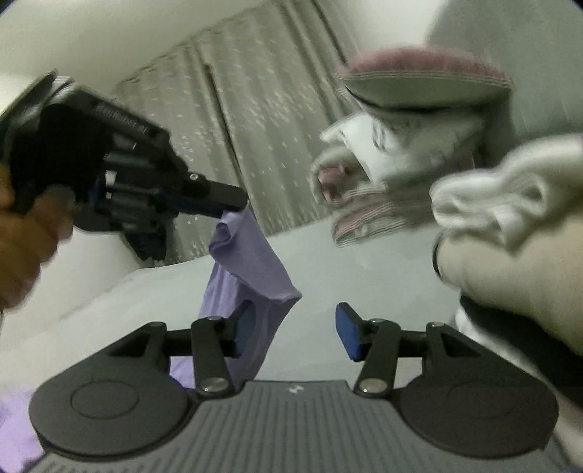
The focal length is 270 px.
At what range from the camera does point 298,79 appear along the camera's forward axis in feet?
6.600

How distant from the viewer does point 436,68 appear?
1.358 ft

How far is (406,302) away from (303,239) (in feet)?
2.219

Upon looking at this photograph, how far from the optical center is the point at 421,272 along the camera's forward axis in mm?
401

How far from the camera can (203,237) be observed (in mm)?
2430

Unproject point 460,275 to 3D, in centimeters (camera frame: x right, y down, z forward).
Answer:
(9.7, 2.0, 13.5)

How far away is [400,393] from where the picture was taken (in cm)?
5.2

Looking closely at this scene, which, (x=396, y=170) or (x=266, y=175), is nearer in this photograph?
(x=396, y=170)

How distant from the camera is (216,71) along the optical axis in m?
2.076

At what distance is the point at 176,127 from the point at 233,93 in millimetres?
635

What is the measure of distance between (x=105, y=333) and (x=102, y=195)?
0.721 m

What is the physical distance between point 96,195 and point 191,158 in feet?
7.923

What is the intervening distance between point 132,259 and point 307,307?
94.55 inches

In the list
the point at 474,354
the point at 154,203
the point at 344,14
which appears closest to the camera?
the point at 474,354

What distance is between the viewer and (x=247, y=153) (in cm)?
221.5

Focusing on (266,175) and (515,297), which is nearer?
(515,297)

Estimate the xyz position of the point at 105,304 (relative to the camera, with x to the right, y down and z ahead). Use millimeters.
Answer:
(-917, 311, 1060)

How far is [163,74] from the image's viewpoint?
211.3 cm

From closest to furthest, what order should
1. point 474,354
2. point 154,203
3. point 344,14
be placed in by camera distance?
point 474,354, point 154,203, point 344,14

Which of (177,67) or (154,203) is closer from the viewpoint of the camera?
(154,203)

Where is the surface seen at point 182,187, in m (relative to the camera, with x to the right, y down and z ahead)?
(-0.068, -0.032, 0.154)

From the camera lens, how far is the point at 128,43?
1.589 metres

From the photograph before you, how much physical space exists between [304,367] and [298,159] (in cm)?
205.2
